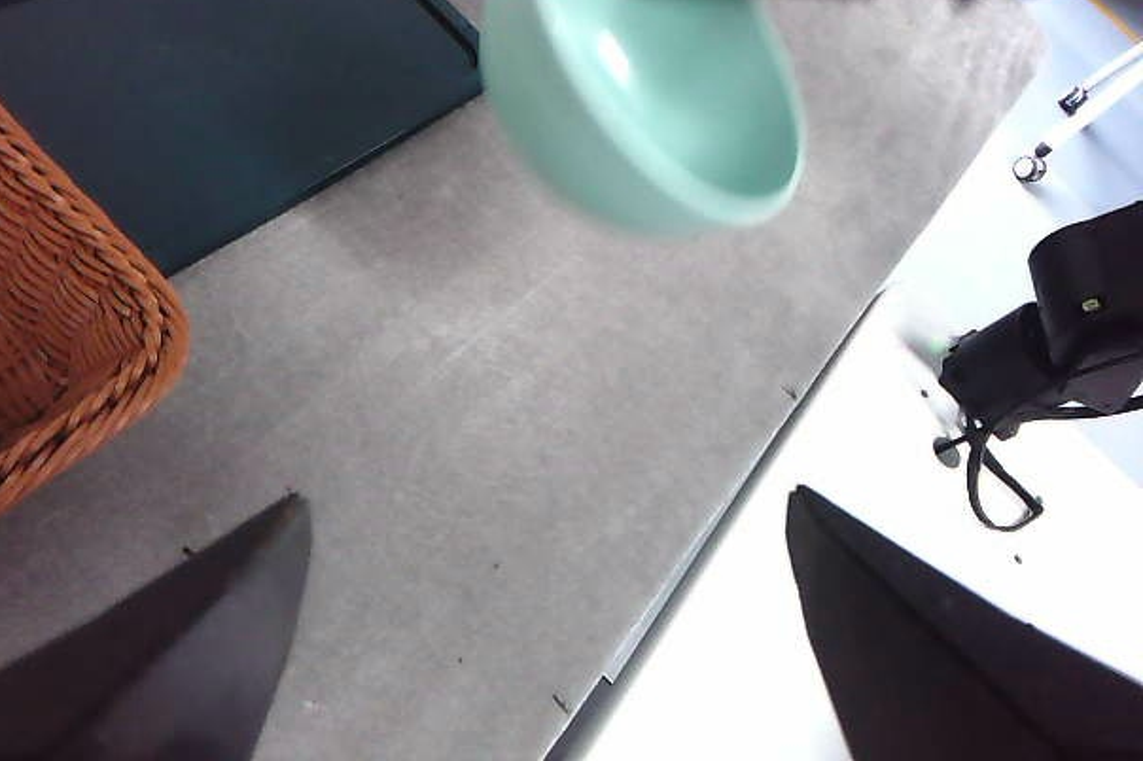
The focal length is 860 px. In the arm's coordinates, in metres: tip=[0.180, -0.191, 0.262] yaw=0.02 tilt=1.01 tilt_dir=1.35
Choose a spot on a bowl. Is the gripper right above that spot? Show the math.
Bowl: pixel (644, 93)
Going straight down, the gripper lands at: (322, 751)
Offset right in the image ≈ 0.085 m
Offset up in the image ≈ 0.241 m
Image right, in the arm's axes = (cos(yaw), sin(yaw)) = (cos(0.02), sin(0.02)) = (1.000, 0.020)
Image up, in the arm's axes = (-sin(yaw), cos(yaw)) = (-0.020, 1.000)
Move = offset right · image right + offset up · image up = 0.085 · (1.000, 0.020) + 0.241 · (-0.020, 1.000) = (0.080, 0.243) m
Goal = tip + move = (0.180, -0.191) + (0.080, 0.243) = (0.260, 0.052) m
Length of the move = √(0.080² + 0.243²) = 0.256 m
Lined up (within 0.02 m)? 0.256 ≥ 0.02, so no
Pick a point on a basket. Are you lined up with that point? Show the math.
Basket: pixel (59, 330)
Going straight down, the gripper lands at: (322, 751)
Offset right in the image ≈ -0.119 m
Offset up in the image ≈ 0.130 m
Image right, in the arm's axes = (cos(yaw), sin(yaw)) = (cos(0.02), sin(0.02)) = (1.000, 0.020)
Image up, in the arm's axes = (-sin(yaw), cos(yaw)) = (-0.020, 1.000)
Move = offset right · image right + offset up · image up = -0.119 · (1.000, 0.020) + 0.130 · (-0.020, 1.000) = (-0.122, 0.128) m
Goal = tip + move = (0.180, -0.191) + (-0.122, 0.128) = (0.058, -0.063) m
Length of the move = √((-0.122)² + 0.128²) = 0.177 m
Lined up (within 0.02 m)? 0.177 ≥ 0.02, so no
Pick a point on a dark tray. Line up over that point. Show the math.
Dark tray: pixel (207, 69)
Going straight down, the gripper lands at: (322, 751)
Offset right in the image ≈ -0.101 m
Offset up in the image ≈ 0.291 m
Image right, in the arm's axes = (cos(yaw), sin(yaw)) = (cos(0.02), sin(0.02)) = (1.000, 0.020)
Image up, in the arm's axes = (-sin(yaw), cos(yaw)) = (-0.020, 1.000)
Move = offset right · image right + offset up · image up = -0.101 · (1.000, 0.020) + 0.291 · (-0.020, 1.000) = (-0.107, 0.289) m
Goal = tip + move = (0.180, -0.191) + (-0.107, 0.289) = (0.073, 0.098) m
Length of the move = √((-0.107)² + 0.289²) = 0.308 m
Lined up to begin with (within 0.02 m)? 0.308 ≥ 0.02, so no
